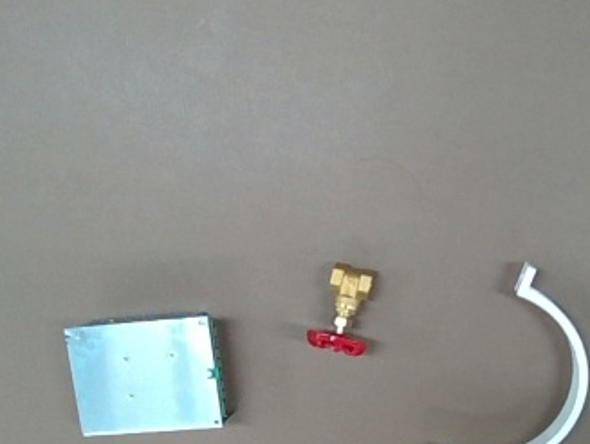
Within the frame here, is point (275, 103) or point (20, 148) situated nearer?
point (275, 103)

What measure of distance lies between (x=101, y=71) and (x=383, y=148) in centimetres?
25.3

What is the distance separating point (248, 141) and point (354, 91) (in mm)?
101

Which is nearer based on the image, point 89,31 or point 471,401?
point 471,401

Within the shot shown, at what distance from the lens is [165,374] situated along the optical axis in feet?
1.978

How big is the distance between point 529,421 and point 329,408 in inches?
7.01

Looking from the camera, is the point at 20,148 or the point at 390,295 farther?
the point at 20,148

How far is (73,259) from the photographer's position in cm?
65.2

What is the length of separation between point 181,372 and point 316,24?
315 millimetres

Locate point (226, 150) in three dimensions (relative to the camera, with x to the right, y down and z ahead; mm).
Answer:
(-58, -60, 621)

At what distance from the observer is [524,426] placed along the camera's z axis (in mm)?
586

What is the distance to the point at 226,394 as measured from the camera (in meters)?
0.633

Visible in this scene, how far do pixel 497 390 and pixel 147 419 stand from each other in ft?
1.008

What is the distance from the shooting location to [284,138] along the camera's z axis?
0.612 m

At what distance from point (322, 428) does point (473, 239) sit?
0.217 meters

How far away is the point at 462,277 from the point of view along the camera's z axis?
1.935 feet

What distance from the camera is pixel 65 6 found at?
64.0cm

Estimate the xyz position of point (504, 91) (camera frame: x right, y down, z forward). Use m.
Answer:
(0.173, -0.107, 0.577)

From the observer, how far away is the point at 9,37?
650 mm

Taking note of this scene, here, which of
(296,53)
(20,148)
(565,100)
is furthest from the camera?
(20,148)

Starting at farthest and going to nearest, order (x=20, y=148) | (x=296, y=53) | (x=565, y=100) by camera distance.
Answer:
(x=20, y=148), (x=296, y=53), (x=565, y=100)

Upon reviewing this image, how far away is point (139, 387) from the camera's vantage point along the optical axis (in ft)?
1.994

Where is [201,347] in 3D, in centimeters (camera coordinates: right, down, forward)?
(-7.9, 10.7, 59.6)
